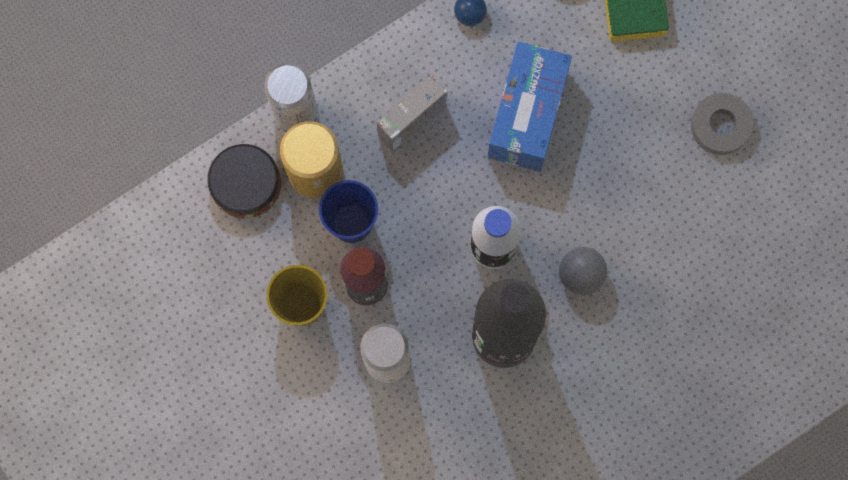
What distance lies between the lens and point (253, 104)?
3.072m

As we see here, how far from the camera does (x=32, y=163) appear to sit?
305.6 centimetres

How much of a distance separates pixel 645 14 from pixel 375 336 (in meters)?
0.523

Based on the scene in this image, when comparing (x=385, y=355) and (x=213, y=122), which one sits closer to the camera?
(x=385, y=355)

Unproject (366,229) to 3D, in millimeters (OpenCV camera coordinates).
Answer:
(-66, -12, 2036)

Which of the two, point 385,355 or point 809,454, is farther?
point 809,454

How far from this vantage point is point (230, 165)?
82.72 inches

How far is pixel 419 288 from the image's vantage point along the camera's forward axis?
6.917 ft

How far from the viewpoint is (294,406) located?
2.084 meters

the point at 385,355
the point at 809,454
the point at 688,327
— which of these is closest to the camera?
the point at 385,355

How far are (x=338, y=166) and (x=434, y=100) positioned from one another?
138 millimetres

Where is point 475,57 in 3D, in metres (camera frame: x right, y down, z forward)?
(0.062, -0.221, 2.159)

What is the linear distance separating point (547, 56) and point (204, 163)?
0.429m

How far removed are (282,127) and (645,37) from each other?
45.2 cm

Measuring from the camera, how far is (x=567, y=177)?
6.992ft

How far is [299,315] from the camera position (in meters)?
2.099

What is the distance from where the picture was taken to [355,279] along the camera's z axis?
1978mm
